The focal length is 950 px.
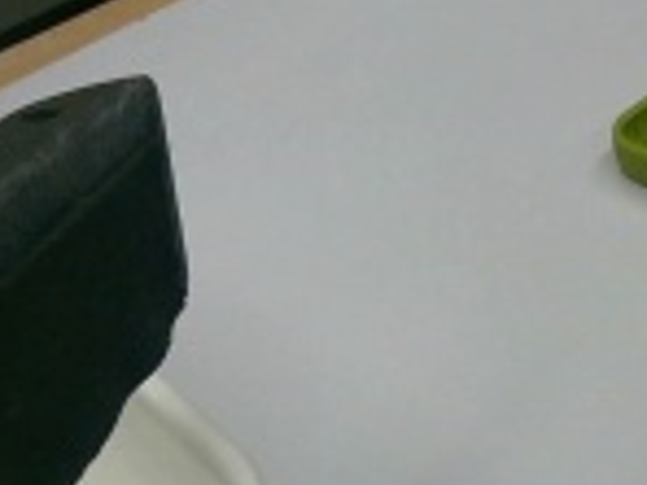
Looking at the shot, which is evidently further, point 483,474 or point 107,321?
point 483,474

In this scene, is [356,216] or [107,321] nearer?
[107,321]

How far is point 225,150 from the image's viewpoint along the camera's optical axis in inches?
14.89

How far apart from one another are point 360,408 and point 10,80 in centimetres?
35.1

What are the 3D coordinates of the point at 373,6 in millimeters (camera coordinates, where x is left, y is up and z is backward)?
(-24, 111, -448)

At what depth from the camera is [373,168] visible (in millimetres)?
340

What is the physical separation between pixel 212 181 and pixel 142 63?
12.3cm

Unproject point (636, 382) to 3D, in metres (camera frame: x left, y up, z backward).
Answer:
(-0.077, -0.035, -0.229)

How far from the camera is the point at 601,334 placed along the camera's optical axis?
9.66 inches

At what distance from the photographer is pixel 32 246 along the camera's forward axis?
7.6 cm

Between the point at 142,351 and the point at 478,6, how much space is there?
35.9cm

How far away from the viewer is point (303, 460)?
0.806ft

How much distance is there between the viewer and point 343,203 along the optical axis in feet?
1.08

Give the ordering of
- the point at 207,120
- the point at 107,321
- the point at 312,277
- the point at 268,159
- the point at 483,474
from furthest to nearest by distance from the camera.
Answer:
1. the point at 207,120
2. the point at 268,159
3. the point at 312,277
4. the point at 483,474
5. the point at 107,321

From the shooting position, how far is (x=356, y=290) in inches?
11.44

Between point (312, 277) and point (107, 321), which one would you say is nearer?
point (107, 321)

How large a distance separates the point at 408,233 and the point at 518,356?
0.225 ft

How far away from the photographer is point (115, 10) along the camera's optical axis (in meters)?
0.58

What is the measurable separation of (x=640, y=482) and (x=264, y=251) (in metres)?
0.15

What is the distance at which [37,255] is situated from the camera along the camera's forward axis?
7.6 cm

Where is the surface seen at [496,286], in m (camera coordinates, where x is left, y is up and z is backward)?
(-0.050, -0.013, -0.272)

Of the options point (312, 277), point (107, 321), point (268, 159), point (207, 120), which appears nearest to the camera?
point (107, 321)

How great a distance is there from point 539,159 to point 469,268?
5.6 cm
